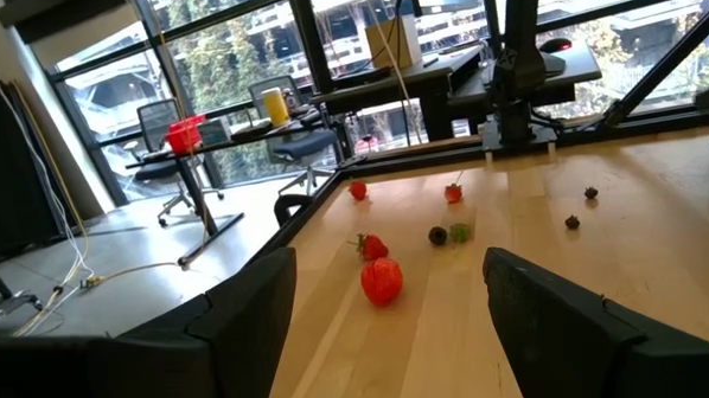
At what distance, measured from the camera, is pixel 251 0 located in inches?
124.12

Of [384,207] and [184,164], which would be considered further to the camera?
[184,164]

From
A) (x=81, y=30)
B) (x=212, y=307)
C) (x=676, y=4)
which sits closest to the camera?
(x=212, y=307)

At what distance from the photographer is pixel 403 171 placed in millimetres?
798

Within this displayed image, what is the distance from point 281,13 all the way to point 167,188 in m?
2.131

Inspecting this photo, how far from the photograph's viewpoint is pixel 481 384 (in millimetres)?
285

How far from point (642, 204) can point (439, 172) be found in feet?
1.122

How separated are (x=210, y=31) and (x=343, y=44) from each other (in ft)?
3.936

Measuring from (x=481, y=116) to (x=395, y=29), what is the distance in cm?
44.1

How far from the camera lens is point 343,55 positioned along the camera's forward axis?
3.099 m

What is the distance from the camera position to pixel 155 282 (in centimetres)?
241.3

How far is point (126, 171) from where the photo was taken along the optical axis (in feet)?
13.316

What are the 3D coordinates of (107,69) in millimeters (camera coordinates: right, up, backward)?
(-2383, 1252, -3688)

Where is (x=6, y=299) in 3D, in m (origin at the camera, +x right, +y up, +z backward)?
(-2.416, -0.696, -2.661)

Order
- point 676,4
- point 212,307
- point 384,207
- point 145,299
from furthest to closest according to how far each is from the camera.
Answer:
point 676,4
point 145,299
point 384,207
point 212,307

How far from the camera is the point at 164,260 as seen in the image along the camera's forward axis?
2.664 metres

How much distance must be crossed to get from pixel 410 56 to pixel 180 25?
2902 mm

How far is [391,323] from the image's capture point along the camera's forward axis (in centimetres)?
37.6

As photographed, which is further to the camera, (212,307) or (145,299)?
(145,299)

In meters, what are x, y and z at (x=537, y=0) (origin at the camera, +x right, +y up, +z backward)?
(0.286, 0.310, -0.591)

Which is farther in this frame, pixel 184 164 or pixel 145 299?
pixel 184 164

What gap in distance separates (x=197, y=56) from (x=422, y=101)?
9.862 feet

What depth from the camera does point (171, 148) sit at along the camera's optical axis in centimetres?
252.5
